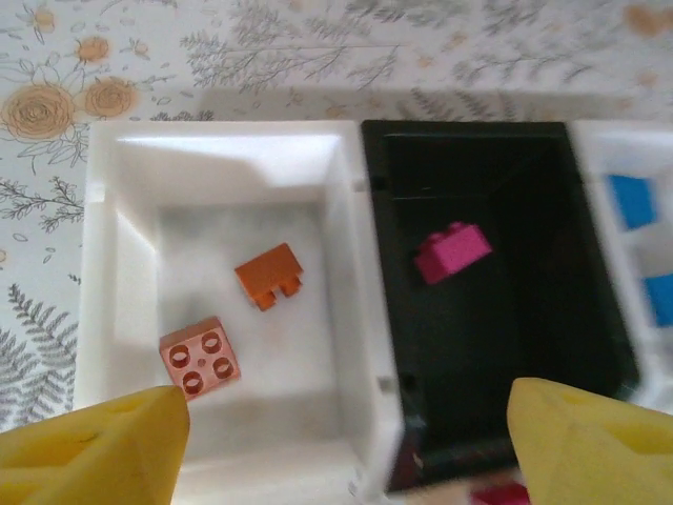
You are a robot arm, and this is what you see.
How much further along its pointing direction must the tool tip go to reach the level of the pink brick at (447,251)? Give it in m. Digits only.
0.146
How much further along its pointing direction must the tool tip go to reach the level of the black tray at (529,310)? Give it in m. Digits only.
0.142
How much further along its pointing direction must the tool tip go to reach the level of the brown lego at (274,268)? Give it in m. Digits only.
0.123
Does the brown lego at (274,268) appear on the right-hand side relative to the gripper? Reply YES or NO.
NO
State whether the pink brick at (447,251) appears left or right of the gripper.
right
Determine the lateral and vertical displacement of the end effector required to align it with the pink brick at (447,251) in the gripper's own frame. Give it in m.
0.060 to the right and 0.032 down
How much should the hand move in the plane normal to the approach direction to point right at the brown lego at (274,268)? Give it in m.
0.037 to the left and 0.031 down
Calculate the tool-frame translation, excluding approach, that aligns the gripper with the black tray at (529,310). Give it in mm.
115 to the right and 70 down
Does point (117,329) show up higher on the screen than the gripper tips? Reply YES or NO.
YES
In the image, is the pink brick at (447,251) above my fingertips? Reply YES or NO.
YES
